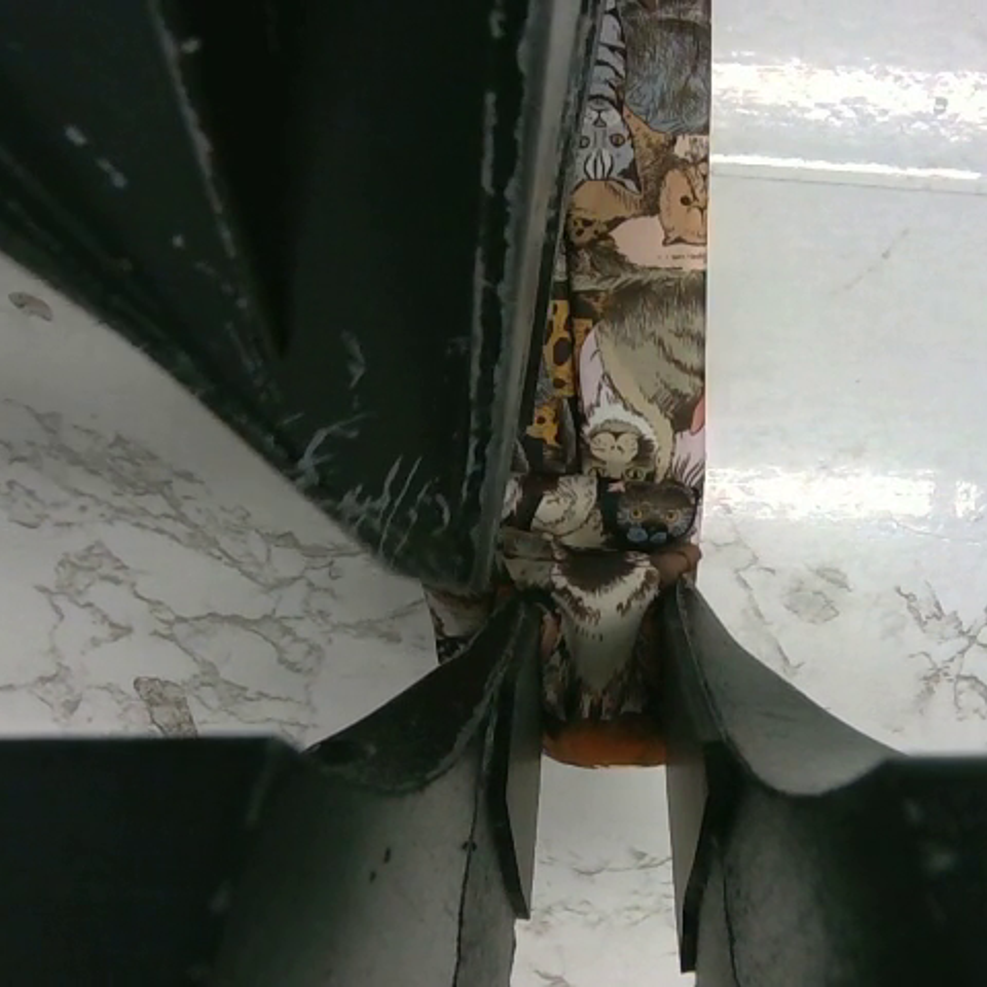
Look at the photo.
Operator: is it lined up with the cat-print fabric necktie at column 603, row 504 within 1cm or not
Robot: no
